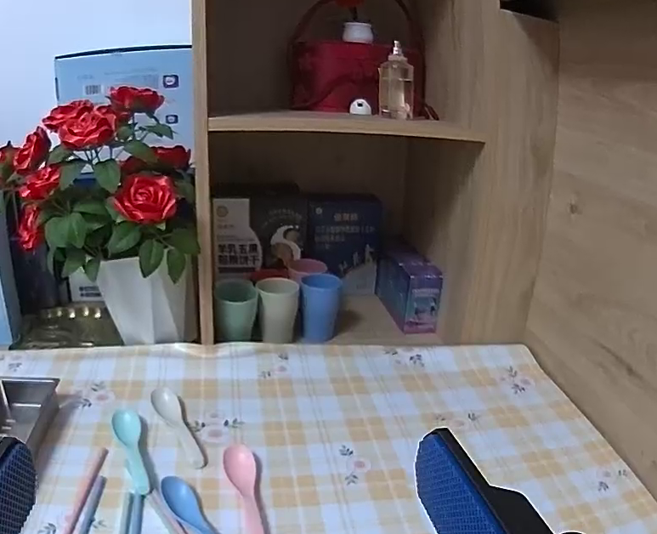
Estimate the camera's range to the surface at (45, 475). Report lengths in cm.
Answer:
~49.2 cm
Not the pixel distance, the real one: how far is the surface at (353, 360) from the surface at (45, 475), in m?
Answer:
~0.483 m
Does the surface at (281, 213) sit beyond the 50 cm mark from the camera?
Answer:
Yes
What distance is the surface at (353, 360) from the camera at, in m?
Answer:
~0.811 m
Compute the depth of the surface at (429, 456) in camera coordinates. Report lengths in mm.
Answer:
~110 mm
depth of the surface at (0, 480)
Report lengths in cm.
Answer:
~8.0 cm
